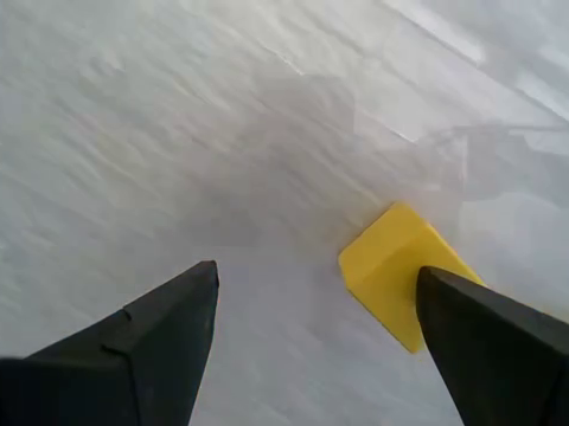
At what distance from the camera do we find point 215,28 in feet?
0.400

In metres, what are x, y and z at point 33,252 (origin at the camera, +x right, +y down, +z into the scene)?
(-0.093, 0.015, 0.142)

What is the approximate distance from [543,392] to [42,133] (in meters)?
0.155

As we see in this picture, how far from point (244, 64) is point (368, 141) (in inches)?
1.85

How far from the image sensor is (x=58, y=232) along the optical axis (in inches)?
5.52

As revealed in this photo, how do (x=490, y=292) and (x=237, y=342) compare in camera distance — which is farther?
(x=237, y=342)

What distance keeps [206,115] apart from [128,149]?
30 millimetres

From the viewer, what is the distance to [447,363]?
94 mm

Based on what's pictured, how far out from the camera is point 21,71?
0.128 m

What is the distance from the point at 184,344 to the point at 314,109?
82mm

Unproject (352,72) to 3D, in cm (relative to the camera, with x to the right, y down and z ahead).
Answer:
(2.2, -4.5, 12.3)

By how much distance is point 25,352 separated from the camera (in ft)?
0.499

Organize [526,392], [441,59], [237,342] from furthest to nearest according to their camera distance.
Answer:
[237,342]
[441,59]
[526,392]

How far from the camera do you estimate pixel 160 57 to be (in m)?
0.125

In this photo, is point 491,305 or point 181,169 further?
point 181,169

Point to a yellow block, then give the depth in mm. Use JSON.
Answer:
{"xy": [400, 282], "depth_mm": 108}

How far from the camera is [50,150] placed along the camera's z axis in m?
0.134

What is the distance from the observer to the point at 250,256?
0.453ft
